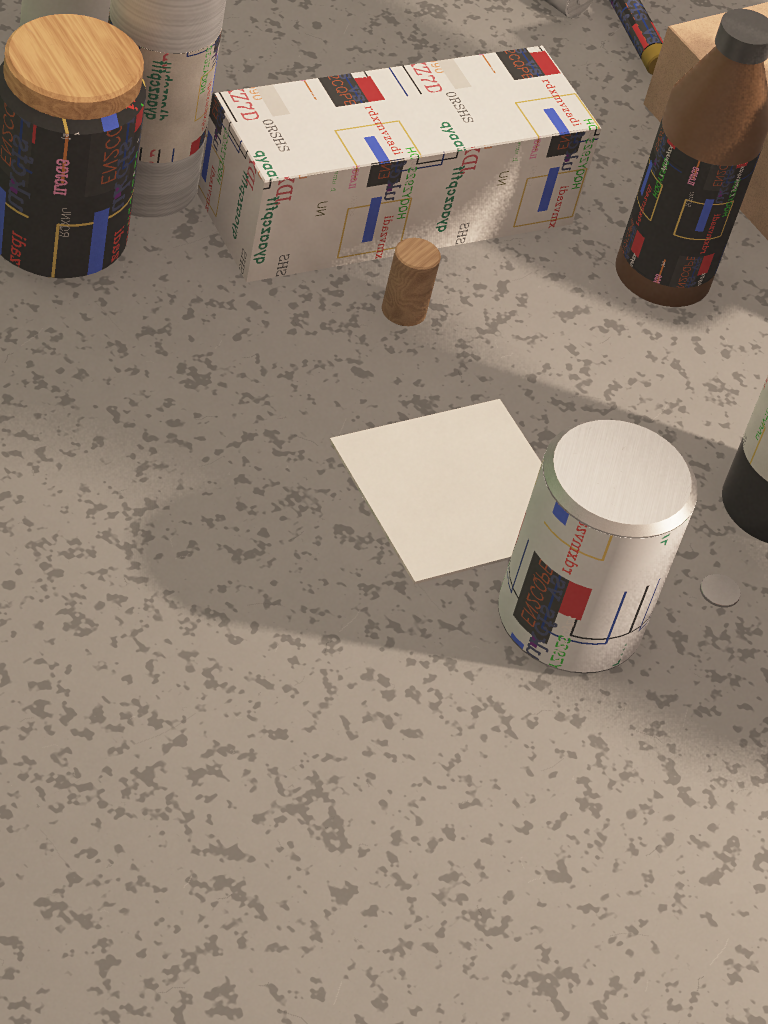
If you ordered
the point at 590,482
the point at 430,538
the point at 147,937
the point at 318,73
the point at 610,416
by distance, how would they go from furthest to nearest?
the point at 318,73 > the point at 610,416 > the point at 430,538 > the point at 590,482 > the point at 147,937

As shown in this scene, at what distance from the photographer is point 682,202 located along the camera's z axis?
52.95 inches

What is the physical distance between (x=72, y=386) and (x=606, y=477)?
30.0 centimetres

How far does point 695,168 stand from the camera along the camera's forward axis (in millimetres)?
1327

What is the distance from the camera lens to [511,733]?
1176mm

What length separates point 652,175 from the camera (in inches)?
53.27

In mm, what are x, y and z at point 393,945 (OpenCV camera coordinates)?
(4, 191, 1086)

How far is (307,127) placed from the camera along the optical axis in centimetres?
133.4

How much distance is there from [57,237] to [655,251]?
0.33 m

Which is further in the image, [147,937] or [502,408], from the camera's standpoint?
[502,408]

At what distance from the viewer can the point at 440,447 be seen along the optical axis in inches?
50.84

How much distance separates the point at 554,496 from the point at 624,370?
0.24 meters

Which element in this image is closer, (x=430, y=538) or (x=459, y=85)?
(x=430, y=538)

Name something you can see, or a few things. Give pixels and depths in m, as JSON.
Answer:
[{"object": "cylinder", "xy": [411, 281], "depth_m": 1.326}, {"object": "can", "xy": [596, 545], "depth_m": 1.135}]

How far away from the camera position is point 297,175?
130.6 centimetres

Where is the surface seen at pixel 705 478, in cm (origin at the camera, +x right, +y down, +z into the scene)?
(17.1, -1.8, 131.3)

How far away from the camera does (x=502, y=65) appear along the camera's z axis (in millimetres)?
1400

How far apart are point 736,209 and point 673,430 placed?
0.430 feet
